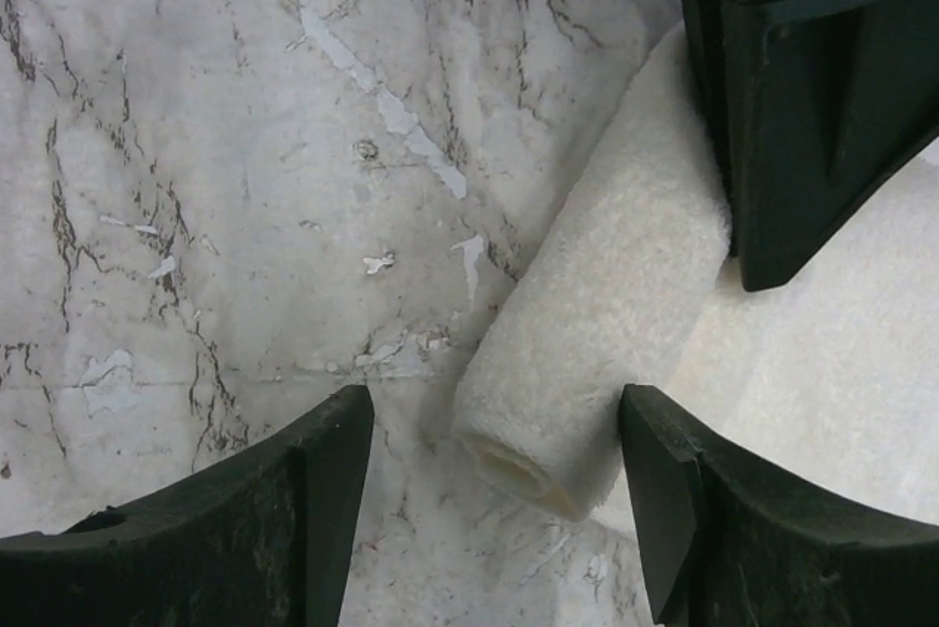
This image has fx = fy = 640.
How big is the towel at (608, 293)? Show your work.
Actual size: about 11.3 cm
Edge pixels: (507, 489), (700, 119)
Apparent size = sqrt((700 - 507)^2 + (489 - 119)^2) = 417 px
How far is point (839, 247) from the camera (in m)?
0.204
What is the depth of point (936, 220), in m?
0.213
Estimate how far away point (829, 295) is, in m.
0.204
